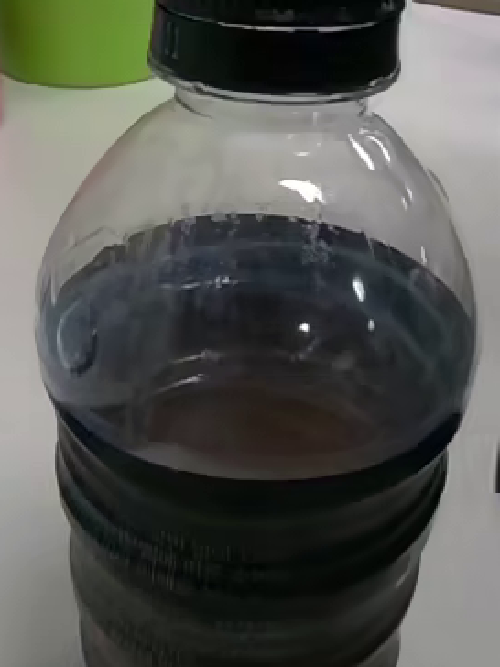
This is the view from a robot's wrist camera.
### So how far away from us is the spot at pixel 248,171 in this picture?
About 87 mm.

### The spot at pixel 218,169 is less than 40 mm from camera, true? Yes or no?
No

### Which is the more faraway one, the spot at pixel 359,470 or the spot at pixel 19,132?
I'd go with the spot at pixel 19,132.

